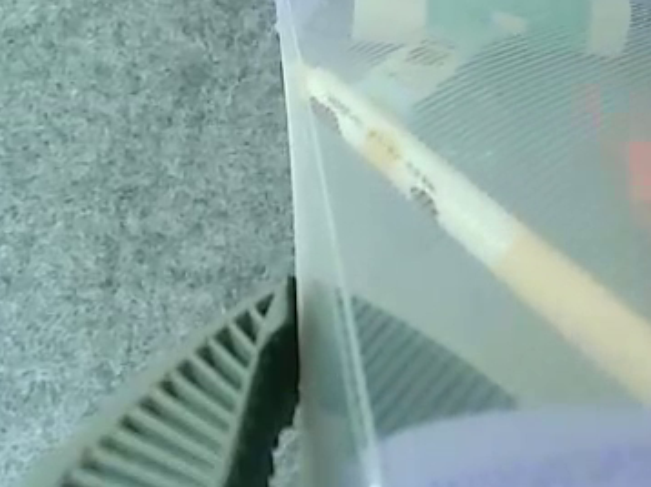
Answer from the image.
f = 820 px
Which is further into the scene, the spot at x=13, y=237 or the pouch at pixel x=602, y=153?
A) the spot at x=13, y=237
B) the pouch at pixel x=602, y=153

A

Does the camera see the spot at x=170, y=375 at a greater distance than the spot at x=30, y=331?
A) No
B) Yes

A

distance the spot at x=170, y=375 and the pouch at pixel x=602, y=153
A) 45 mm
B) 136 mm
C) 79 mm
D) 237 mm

B

